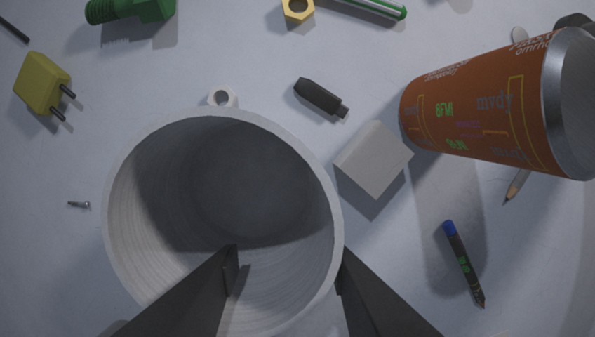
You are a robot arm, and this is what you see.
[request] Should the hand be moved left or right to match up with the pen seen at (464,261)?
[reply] Right
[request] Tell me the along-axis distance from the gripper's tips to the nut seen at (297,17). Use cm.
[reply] About 6.1 centimeters
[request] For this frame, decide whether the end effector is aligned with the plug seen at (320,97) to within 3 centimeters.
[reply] No
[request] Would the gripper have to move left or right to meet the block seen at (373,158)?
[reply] Right
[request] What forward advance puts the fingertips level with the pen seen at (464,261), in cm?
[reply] About 6.3 centimeters
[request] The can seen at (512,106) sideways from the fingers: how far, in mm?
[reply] 76 millimeters right
